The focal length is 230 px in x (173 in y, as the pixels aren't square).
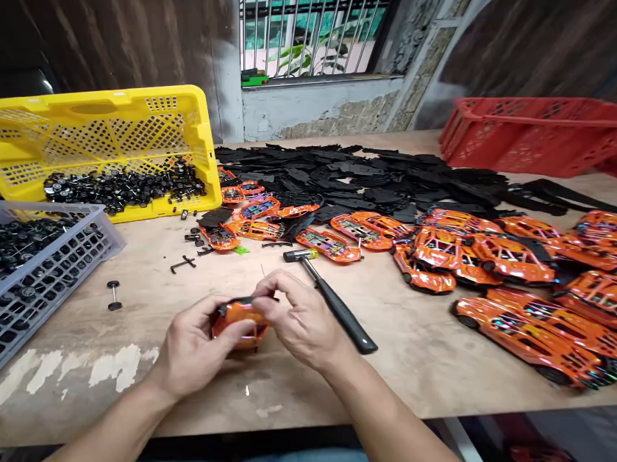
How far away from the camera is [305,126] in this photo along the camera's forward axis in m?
2.069

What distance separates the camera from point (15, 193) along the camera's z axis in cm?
31.1

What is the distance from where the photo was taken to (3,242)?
25.0cm

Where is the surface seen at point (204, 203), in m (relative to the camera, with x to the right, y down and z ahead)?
(-0.269, -0.097, 0.563)

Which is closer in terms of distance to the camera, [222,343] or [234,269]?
[222,343]

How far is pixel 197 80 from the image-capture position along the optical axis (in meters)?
1.416

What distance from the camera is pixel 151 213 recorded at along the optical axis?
48.7 centimetres

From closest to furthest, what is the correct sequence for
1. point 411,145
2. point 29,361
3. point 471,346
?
point 29,361
point 471,346
point 411,145

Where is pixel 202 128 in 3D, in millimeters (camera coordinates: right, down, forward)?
(-213, -291, 428)

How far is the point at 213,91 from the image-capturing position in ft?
4.950

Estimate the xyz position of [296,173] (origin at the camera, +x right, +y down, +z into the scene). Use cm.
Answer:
(-3.8, -24.7, 76.3)

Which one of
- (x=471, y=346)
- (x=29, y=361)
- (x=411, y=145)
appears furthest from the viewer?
(x=411, y=145)

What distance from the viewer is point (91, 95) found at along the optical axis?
296mm

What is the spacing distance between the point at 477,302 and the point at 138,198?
714mm

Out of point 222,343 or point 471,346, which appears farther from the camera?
point 471,346

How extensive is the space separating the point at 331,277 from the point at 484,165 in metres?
0.796

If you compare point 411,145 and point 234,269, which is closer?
point 234,269

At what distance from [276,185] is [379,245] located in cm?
33.6

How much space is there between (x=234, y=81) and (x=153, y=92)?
1.617 metres

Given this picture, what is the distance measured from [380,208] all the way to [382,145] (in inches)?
25.38

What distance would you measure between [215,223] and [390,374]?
406mm

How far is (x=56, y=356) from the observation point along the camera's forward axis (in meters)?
0.226

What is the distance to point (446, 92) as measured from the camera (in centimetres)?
221.2
